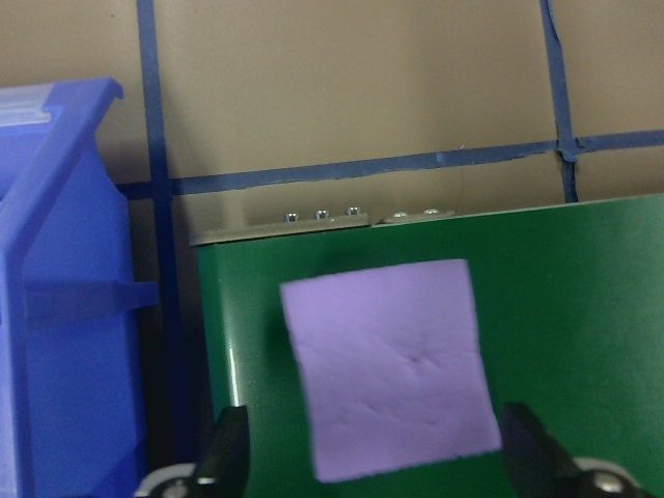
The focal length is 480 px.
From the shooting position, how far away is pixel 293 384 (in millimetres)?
212

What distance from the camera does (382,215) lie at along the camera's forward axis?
280 mm

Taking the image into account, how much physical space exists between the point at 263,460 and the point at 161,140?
18.4 centimetres

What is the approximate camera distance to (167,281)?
0.277 metres

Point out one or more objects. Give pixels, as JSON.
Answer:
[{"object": "block", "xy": [390, 363]}]

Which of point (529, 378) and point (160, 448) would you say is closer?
point (529, 378)

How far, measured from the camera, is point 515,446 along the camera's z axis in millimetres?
132

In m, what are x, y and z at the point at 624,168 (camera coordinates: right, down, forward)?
(0.174, -0.049, 0.290)

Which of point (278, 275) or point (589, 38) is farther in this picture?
point (589, 38)

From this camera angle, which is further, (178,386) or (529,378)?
(178,386)

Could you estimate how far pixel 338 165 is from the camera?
0.281m

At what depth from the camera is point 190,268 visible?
0.277m

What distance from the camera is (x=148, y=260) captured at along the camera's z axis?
10.92 inches

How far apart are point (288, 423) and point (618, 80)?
0.899 ft

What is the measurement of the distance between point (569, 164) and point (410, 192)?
98mm

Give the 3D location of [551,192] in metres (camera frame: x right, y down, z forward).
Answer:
(0.126, -0.033, 0.282)

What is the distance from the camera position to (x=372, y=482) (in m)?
0.207

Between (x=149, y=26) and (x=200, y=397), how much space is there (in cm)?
22.0
